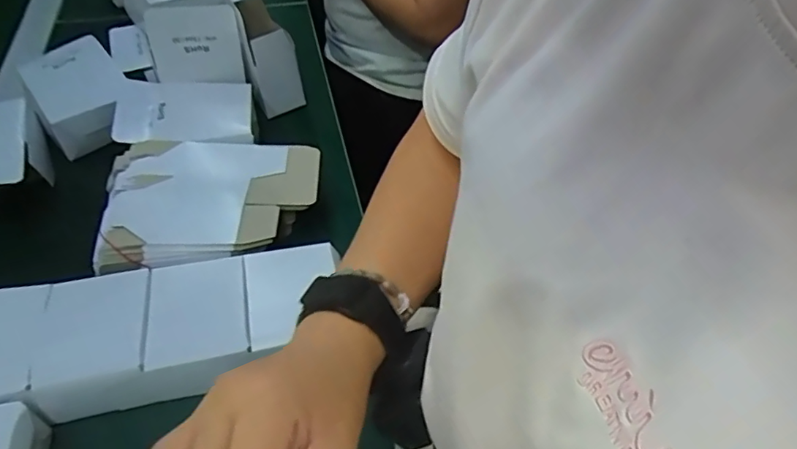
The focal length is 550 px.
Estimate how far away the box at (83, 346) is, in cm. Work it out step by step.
Endpoints: (88, 278), (88, 416)
True size ≈ 11.9 cm
Size in pixels = 416 − 278 = 138 px
Distance from the camera = focal length × true size ÷ size in pixels = 550 × 11.9 ÷ 138 = 47.4 cm
